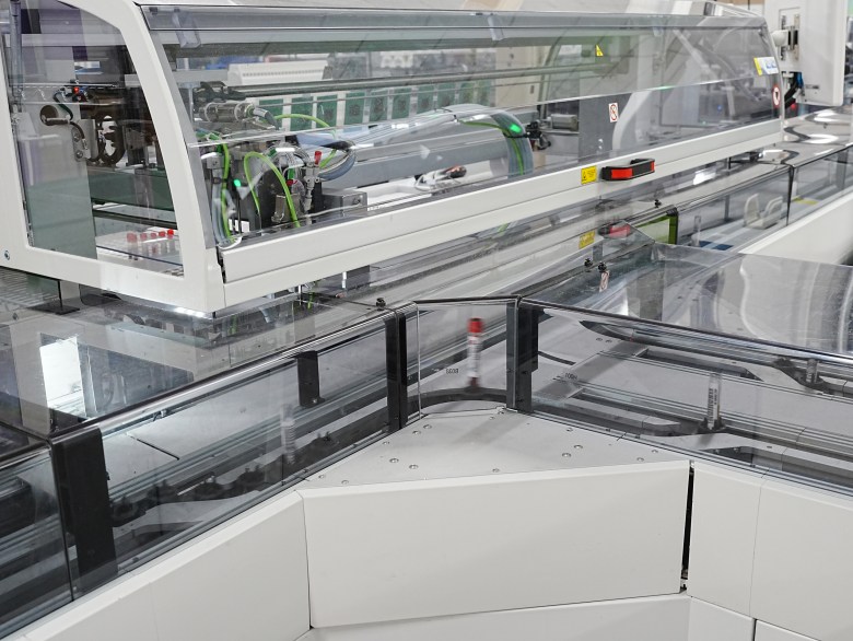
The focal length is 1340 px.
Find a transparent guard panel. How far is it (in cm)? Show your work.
Pixel: (241, 439)
Endpoints: (112, 511), (385, 360)
Size in pixels = sqrt((385 - 112)^2 + (511 - 360)^2) = 312 px
Real size ≈ 34.5 cm
Distance from the camera = focal length * real size / size in pixels = 1340 * 34.5 / 312 = 148.2 cm
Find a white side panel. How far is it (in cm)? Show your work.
Pixel: (494, 544)
Endpoints: (311, 560), (681, 524)
Size in pixels = sqrt((681 - 311)^2 + (560 - 524)^2) = 372 px
Real size ≈ 42.9 cm
Distance from the camera = focal length * real size / size in pixels = 1340 * 42.9 / 372 = 154.5 cm
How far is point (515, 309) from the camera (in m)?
1.700
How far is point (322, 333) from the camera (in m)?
1.570
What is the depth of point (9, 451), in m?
1.300
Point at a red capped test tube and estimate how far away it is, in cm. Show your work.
Pixel: (475, 351)
Endpoints: (474, 386), (476, 318)
Size in pixels = sqrt((476 - 474)^2 + (386 - 318)^2) = 68 px
Real size ≈ 8.7 cm
Distance from the camera = focal length * real size / size in pixels = 1340 * 8.7 / 68 = 171.4 cm
